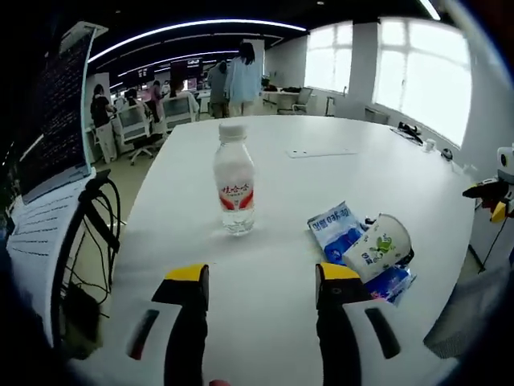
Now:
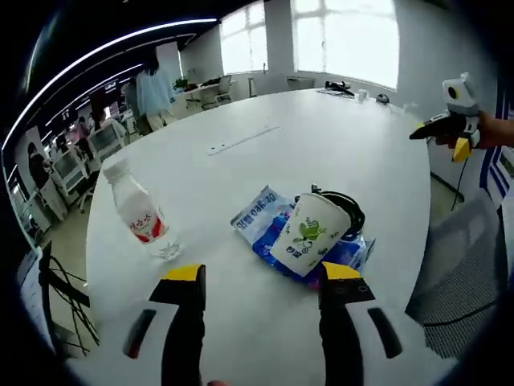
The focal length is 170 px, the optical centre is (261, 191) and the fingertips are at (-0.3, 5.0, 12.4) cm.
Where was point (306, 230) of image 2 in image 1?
[381, 243]
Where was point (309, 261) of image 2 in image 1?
[374, 271]
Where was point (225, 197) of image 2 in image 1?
[302, 199]
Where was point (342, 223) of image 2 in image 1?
[406, 248]
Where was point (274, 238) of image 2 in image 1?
[344, 246]
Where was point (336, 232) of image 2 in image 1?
[400, 253]
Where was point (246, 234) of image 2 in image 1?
[318, 236]
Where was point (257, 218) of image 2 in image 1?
[331, 225]
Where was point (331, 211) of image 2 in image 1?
[402, 235]
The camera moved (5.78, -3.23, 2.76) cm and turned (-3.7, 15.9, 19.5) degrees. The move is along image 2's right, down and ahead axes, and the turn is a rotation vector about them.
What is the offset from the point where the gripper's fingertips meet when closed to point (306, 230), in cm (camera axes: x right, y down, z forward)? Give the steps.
Same point in image 1: (381, 243)
Lens distortion: significant, but it mostly cancels in the depth
With the camera's turn undone = (381, 243) rotated by (3.7, -15.9, -19.5) degrees = (327, 196)
Shift in y = 196 - 230 = -34 px
Pixels from centre = 196 - 191 = 5 px
Depth = (focal length · move down - pixels from centre · move ahead) / shift = (170 · (-3.23) - 5 · 2.76) / (-34) = (-549.1 - 13.8) / (-34) = -562.9 / (-34) = 16.6 cm
Right of the camera ≈ 4.6 cm
Down from the camera ≈ 4.0 cm
Offset = (right, down, depth) - fingertips = (4.6, 4.0, 16.6) - (-0.3, 5.0, 12.4) = (4.9, -1.0, 4.2) cm
Would closing now pinch that exact spot? no
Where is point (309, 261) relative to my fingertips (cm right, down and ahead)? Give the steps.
Same point in image 1: (374, 271)
Lens distortion: significant, but it mostly cancels in the depth
With the camera's turn undone = (374, 271) rotated by (3.7, -15.9, -19.5) degrees = (329, 220)
Shift in y = 220 - 261 = -41 px
Pixels from centre = 220 - 191 = 29 px
Depth = (focal length · move down - pixels from centre · move ahead) / shift = (170 · (-3.23) - 29 · 2.76) / (-41) = (-549.1 - 80.04) / (-41) = -629.14 / (-41) = 15.3 cm
Right of the camera ≈ 4.7 cm
Down from the camera ≈ 7.0 cm
Offset = (right, down, depth) - fingertips = (4.7, 7.0, 15.3) - (-0.3, 5.0, 12.4) = (5.0, 2.0, 2.9) cm
Would closing now pinch that exact spot? no
